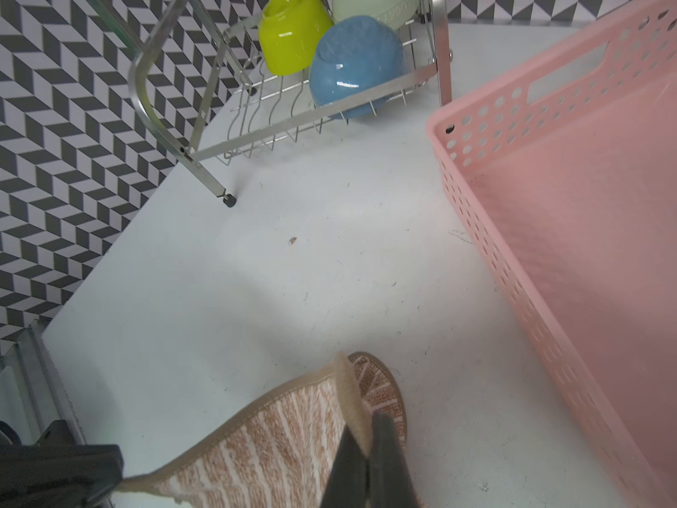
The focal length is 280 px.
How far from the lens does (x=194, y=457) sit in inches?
6.84

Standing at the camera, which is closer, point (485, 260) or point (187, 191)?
point (485, 260)

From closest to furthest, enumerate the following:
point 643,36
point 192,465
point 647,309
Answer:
point 192,465 < point 647,309 < point 643,36

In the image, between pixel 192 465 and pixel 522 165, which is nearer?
pixel 192 465

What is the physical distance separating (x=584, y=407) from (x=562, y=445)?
0.039 m

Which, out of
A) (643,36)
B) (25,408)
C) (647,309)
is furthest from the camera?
(25,408)

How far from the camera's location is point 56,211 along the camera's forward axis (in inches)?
15.67

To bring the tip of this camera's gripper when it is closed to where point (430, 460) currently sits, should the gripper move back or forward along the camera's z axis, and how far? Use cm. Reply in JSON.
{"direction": "forward", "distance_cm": 11.5}

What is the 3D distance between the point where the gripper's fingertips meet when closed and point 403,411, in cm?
15.3

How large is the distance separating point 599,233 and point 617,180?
2.02 inches

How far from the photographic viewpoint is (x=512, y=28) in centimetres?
37.3

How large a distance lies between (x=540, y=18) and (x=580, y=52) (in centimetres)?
21.4

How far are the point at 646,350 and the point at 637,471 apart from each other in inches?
3.67

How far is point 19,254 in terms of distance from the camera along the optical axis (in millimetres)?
385

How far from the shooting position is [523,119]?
25.9 centimetres

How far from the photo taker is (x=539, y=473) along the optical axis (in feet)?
0.617

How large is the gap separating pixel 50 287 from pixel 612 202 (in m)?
0.699

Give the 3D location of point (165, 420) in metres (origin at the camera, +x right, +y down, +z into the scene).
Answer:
(-0.180, 0.161, 0.289)

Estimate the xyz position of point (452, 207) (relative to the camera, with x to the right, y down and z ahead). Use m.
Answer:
(0.111, -0.042, 0.282)

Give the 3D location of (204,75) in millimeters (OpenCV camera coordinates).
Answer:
(-234, -289, 494)

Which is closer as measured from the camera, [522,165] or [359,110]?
[522,165]

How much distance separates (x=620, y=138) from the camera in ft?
0.857

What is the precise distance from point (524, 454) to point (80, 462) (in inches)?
10.37

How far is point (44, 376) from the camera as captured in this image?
14.51 inches

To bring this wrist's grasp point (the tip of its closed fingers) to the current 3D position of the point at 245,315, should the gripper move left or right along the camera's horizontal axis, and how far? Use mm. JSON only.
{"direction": "left", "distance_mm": 105}

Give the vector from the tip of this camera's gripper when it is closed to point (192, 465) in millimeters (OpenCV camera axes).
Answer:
(-94, 70, 78)

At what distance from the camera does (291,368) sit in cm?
26.8
